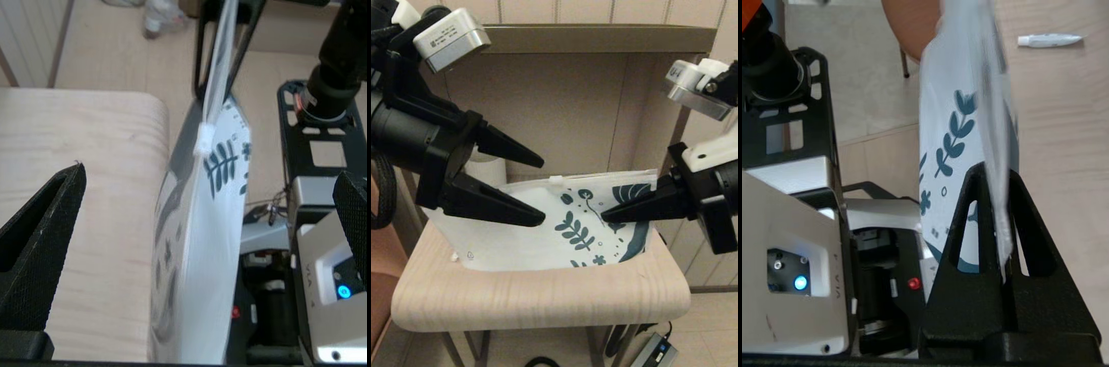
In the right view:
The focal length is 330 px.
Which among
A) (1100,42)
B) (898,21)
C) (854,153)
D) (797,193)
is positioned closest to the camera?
(1100,42)

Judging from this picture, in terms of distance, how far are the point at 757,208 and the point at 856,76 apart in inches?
47.37

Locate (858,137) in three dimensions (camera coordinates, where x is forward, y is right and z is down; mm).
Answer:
(1298, -250, -180)

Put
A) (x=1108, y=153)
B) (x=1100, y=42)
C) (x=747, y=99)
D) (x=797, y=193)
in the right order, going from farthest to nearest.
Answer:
(x=747, y=99), (x=797, y=193), (x=1100, y=42), (x=1108, y=153)

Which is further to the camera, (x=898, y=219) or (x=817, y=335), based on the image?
(x=898, y=219)

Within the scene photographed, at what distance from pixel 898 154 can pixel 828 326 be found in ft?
2.85

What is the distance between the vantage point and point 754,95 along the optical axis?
1.903 feet

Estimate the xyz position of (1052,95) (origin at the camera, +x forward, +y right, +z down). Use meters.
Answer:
(0.331, 0.134, -0.092)

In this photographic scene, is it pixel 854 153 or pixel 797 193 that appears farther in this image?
pixel 854 153

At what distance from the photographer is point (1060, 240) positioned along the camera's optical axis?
0.28 meters

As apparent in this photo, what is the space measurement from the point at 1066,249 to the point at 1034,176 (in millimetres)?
73

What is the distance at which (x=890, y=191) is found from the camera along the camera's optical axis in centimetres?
118.9

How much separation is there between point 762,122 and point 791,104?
0.06 metres

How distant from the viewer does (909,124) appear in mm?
1268

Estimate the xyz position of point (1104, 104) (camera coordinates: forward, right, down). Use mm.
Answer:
(316, 184, -81)

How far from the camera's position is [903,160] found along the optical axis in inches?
47.96

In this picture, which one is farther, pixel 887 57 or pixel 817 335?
pixel 887 57

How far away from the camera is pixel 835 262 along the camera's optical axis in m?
0.47

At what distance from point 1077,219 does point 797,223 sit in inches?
11.58

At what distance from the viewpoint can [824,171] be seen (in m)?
0.53

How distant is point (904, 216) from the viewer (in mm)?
857

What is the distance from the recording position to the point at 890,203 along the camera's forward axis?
34.81 inches

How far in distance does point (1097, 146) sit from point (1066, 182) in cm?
5.0
